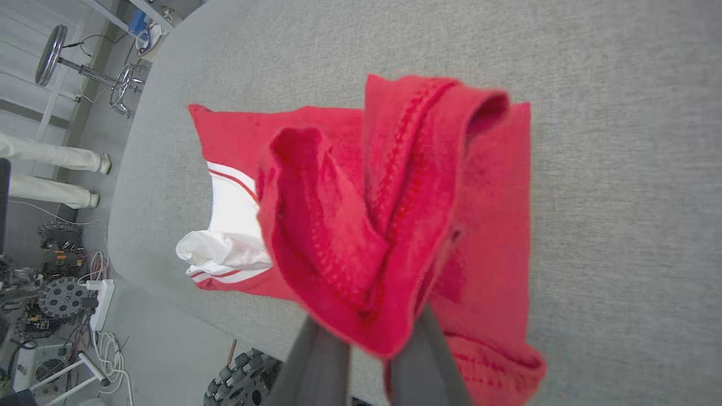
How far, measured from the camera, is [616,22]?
0.137 meters

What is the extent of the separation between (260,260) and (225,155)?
0.105m

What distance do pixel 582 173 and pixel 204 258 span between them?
27.6cm

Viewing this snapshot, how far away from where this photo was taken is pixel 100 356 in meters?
1.216

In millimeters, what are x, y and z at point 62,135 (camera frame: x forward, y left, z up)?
(2250, 2547, 570)

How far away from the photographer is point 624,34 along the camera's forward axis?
0.134 m

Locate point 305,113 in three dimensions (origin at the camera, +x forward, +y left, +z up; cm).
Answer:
(22.5, 4.4, 7.2)

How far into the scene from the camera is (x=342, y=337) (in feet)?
0.201

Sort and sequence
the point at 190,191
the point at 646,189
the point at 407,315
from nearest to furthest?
1. the point at 407,315
2. the point at 646,189
3. the point at 190,191

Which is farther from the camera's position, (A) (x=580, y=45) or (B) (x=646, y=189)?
(A) (x=580, y=45)

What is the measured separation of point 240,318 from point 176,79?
0.386m

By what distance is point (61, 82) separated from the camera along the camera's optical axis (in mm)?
2164

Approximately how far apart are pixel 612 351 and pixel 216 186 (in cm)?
30.2

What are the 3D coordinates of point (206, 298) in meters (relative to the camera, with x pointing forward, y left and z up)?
(0.302, 0.169, -0.107)

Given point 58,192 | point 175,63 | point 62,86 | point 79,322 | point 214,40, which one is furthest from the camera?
point 62,86

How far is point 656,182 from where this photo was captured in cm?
12.0

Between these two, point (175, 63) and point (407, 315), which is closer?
point (407, 315)

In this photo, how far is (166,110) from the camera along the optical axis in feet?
1.371

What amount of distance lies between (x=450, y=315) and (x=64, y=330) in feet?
7.629

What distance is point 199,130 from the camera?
0.262 m

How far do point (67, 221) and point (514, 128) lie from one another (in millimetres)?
2660

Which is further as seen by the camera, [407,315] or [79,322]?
[79,322]

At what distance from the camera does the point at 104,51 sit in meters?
2.275
